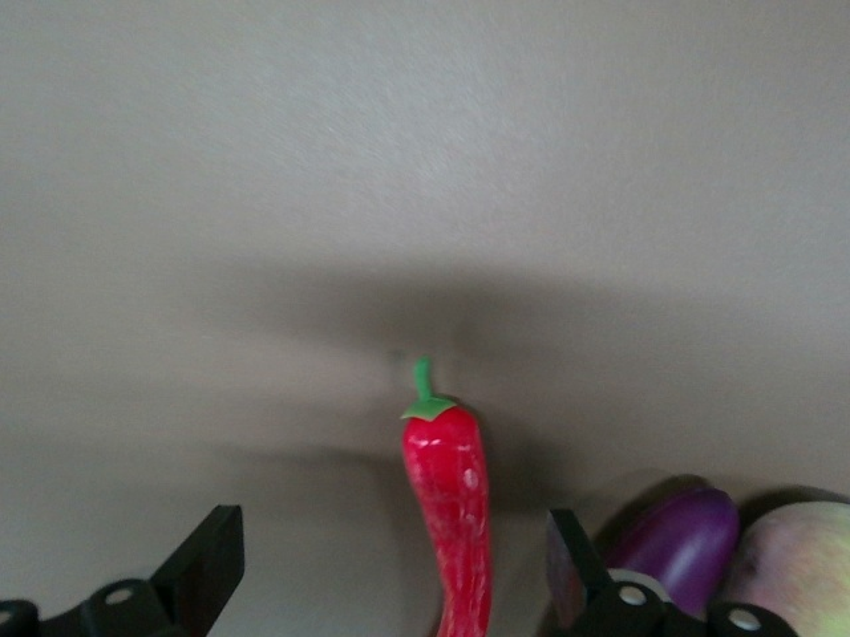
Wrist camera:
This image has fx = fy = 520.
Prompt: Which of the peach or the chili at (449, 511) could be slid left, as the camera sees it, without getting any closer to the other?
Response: the chili

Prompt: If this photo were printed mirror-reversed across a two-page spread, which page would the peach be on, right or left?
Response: left

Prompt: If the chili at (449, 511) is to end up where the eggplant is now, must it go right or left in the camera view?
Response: right

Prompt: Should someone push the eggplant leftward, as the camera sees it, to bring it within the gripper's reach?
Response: yes

